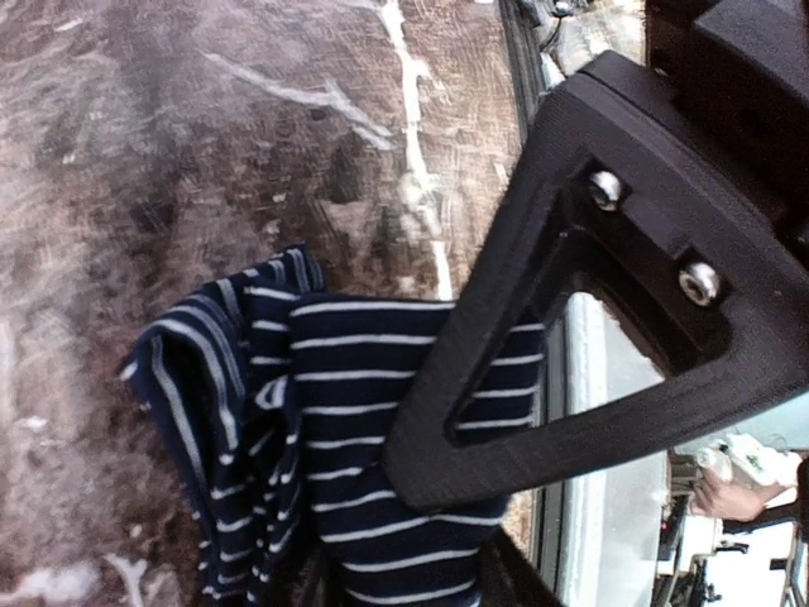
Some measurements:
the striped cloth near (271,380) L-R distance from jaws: left by 1.0 inches
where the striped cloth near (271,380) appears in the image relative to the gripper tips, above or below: above
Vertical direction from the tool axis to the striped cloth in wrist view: up
